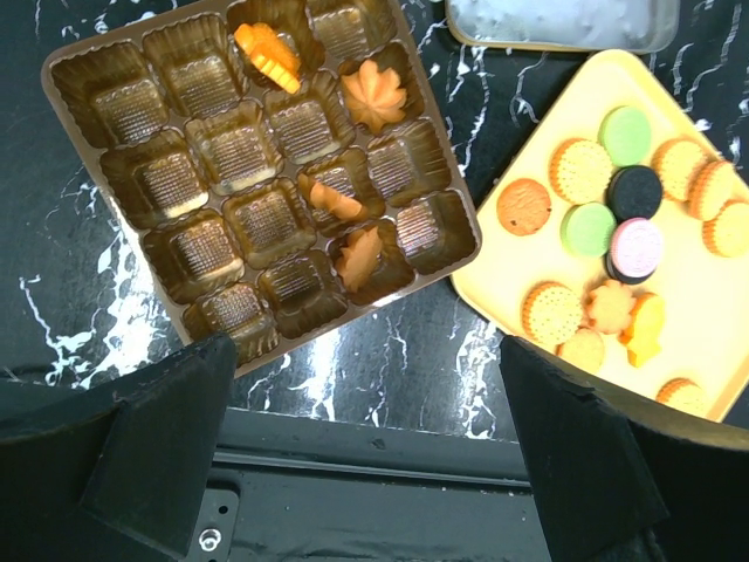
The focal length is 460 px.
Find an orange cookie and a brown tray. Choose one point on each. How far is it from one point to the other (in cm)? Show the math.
Orange cookie: at (523, 204), depth ≈ 33.1 cm
Brown tray: at (196, 149), depth ≈ 24.8 cm
Difference across the image ≈ 20.6 cm
Depth difference = 33.1 − 24.8 = 8.3 cm
Distance = √(difference across the image² + depth difference²) = √(20.6² + 8.3²) = 22.2 cm
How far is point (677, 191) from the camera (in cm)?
35.7
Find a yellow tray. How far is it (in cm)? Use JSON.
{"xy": [703, 286], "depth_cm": 39.2}
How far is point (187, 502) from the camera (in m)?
0.109
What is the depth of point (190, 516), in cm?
11.1
